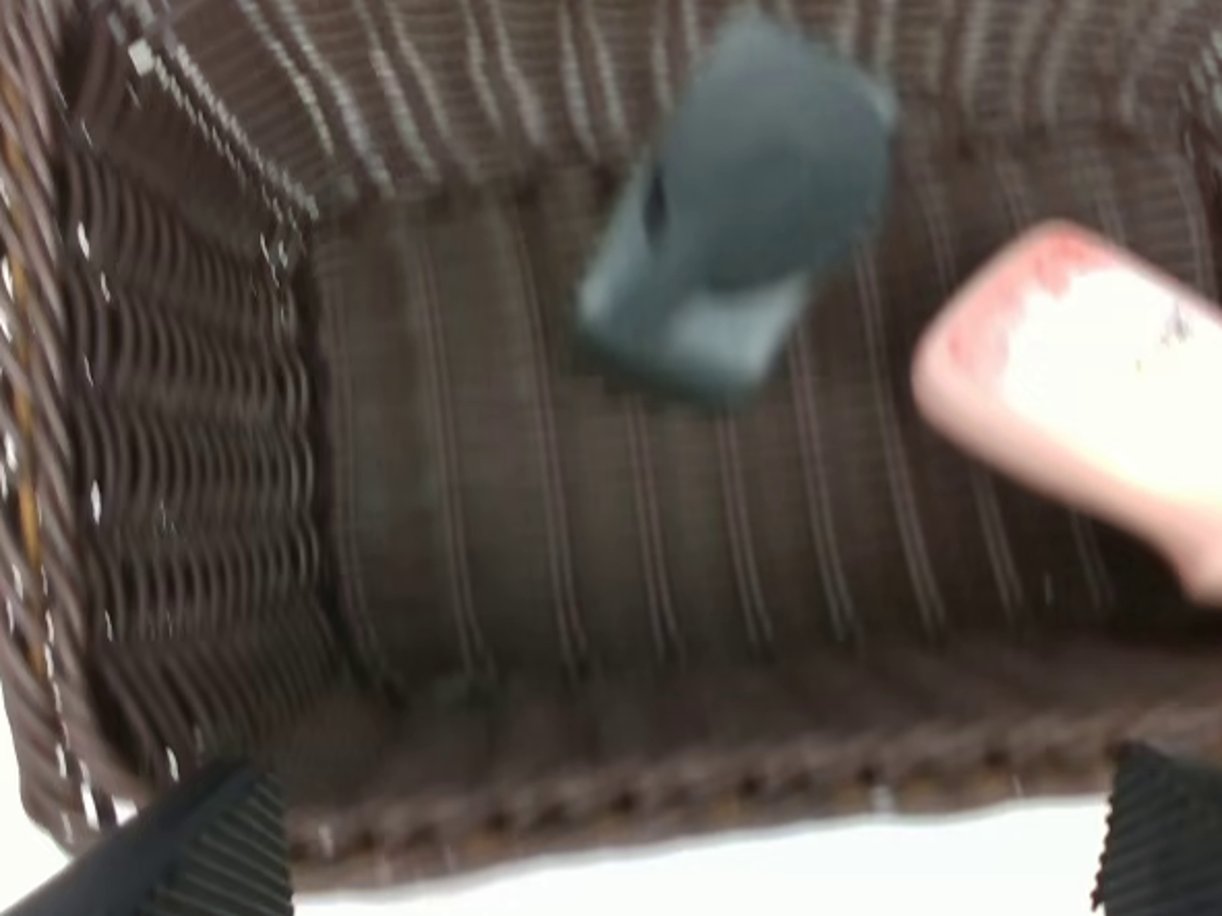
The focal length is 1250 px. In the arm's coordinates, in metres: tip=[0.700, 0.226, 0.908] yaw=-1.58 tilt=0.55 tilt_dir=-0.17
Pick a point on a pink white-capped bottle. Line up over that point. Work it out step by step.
Pink white-capped bottle: pixel (1127, 406)
Where the gripper would land: (621, 728)
Error right in the picture ≈ 0.105 m
Error up in the picture ≈ 0.062 m
Picture right, in the arm's axes = (cos(yaw), sin(yaw)) = (cos(-1.58), sin(-1.58)) = (-0.009, -1.000)
Picture up, in the arm's axes = (-sin(yaw), cos(yaw)) = (1.000, -0.009)
Move = error right * picture right + error up * picture up = 0.105 * (-0.009, -1.000) + 0.062 * (1.000, -0.009) = (0.061, -0.106) m
New position = tip + move = (0.700, 0.226) + (0.061, -0.106) = (0.761, 0.120) m
Distance to move = sqrt(0.061^2 + (-0.106)^2) = 0.122 m
Lined up before the move (within 0.02 m)? 0.122 >= 0.02, so no
